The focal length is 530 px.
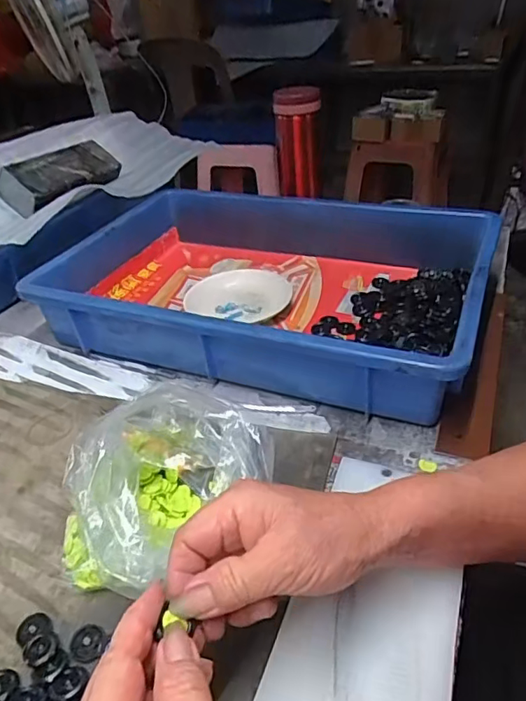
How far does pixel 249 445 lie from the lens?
0.38 m

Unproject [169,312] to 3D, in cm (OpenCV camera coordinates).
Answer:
(-8.0, -3.3, 45.4)

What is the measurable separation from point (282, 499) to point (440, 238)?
458 mm

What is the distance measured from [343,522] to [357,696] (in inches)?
3.78

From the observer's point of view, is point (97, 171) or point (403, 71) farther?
point (403, 71)

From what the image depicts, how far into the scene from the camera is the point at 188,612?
0.25 metres

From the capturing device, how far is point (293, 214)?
646 millimetres

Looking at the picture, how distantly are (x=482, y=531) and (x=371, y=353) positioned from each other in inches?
5.69

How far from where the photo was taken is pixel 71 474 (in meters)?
0.32

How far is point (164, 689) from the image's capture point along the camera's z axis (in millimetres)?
211

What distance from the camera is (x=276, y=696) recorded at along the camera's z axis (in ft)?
0.90

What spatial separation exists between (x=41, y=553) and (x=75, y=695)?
0.10 metres

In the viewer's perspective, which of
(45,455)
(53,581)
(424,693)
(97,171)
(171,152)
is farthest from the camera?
(171,152)

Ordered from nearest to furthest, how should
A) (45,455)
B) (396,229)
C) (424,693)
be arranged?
(424,693) < (45,455) < (396,229)

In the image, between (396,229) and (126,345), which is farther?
(396,229)

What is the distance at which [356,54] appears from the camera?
1.77m

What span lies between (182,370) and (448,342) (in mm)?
248

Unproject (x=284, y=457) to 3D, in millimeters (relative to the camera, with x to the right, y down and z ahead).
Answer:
(17, 85, 421)

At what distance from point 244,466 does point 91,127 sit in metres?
0.63

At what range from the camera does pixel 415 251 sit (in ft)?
2.14

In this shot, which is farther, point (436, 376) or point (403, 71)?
point (403, 71)

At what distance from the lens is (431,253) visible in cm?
65.1

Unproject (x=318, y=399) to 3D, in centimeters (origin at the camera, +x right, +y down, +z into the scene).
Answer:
(4.8, 4.3, 46.1)
